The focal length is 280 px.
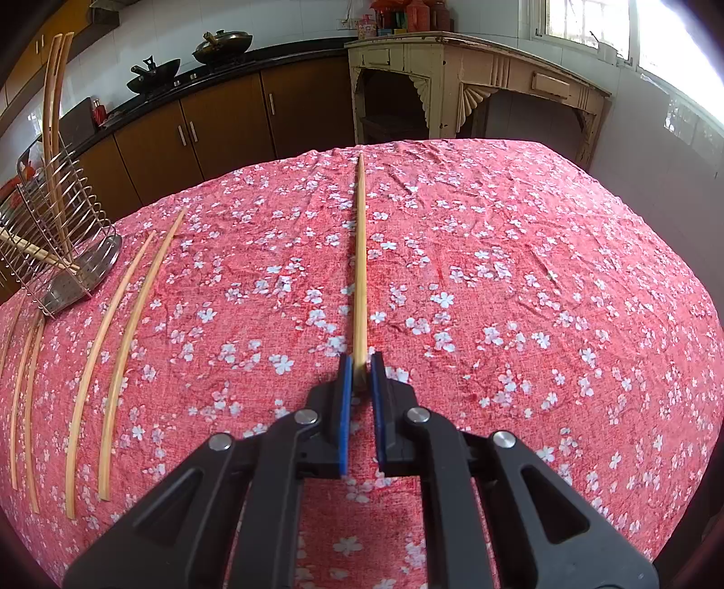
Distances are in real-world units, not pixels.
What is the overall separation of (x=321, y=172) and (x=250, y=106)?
1077 mm

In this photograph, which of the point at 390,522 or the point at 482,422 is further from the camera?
the point at 482,422

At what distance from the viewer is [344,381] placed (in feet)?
0.32

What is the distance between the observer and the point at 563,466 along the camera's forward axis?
0.09 meters

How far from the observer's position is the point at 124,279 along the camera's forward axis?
0.560 ft

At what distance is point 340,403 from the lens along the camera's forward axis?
0.09 m

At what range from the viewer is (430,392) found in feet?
0.39

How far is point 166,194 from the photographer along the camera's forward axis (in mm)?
1071

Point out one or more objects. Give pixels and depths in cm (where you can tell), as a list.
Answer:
- pale side table [453, 82]: 45.2 cm
- wire utensil holder [68, 254]

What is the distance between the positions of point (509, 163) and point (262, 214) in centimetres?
30.1

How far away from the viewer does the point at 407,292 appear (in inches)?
6.23

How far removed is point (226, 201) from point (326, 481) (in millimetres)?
253

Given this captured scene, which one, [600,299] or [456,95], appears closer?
[600,299]

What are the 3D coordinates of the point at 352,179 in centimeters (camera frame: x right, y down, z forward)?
(-0.9, -11.2, 25.2)

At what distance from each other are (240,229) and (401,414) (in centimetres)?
19.0

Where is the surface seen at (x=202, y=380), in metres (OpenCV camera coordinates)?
(-0.083, 0.044, 0.124)

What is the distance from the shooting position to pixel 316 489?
9.2 centimetres

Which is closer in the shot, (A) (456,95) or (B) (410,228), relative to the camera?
(B) (410,228)
